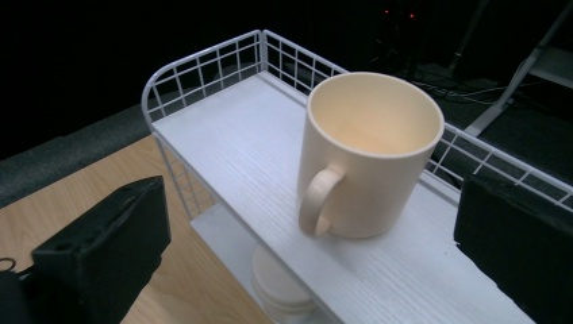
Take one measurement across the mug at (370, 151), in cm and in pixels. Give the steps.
Actual size ≈ 11.4 cm
Opposite edges: (360, 237), (380, 75)
Apparent size = sqrt((380 - 360)^2 + (237 - 75)^2) = 163 px
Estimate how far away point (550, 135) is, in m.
1.56
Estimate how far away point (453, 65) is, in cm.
196.5
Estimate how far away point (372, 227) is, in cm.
20.1
